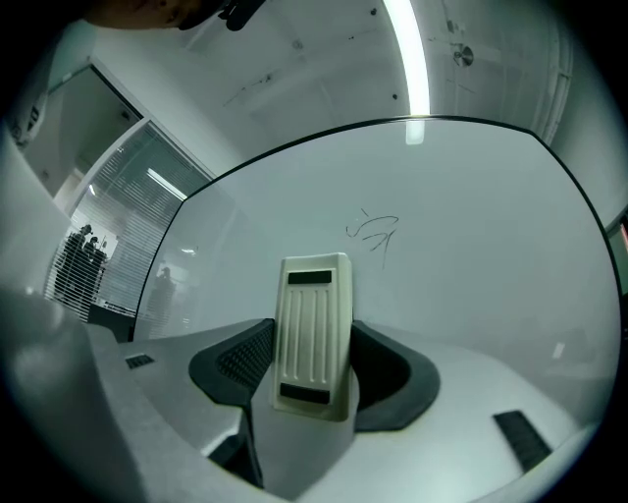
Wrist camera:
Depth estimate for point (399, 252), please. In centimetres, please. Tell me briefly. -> It's about 12 cm away.
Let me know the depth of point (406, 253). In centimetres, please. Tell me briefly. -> I'd say 11 cm.
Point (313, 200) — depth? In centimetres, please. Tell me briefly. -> Its depth is about 18 cm.
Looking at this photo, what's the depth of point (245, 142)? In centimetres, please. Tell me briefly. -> Close to 161 cm.
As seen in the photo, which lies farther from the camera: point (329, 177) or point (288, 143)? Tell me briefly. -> point (288, 143)
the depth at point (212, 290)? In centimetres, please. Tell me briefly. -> Close to 19 cm.
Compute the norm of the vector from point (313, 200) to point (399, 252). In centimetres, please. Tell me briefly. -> That's roughly 12 cm.
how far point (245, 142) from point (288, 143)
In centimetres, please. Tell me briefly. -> Best guess: 192 cm.
